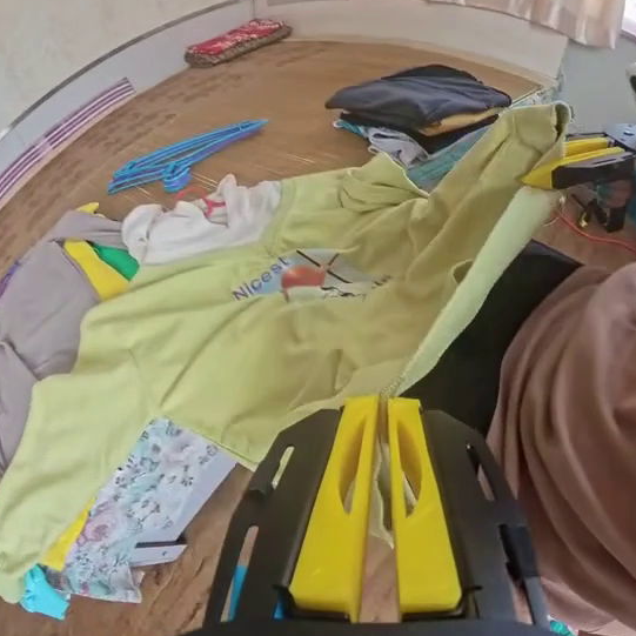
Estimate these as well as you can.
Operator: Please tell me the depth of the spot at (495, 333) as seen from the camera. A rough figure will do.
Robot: approx. 31 cm
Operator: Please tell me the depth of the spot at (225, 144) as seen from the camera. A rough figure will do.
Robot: approx. 85 cm
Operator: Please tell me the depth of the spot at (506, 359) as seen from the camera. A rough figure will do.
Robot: approx. 27 cm
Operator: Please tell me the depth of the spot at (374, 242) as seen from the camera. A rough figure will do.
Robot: approx. 50 cm
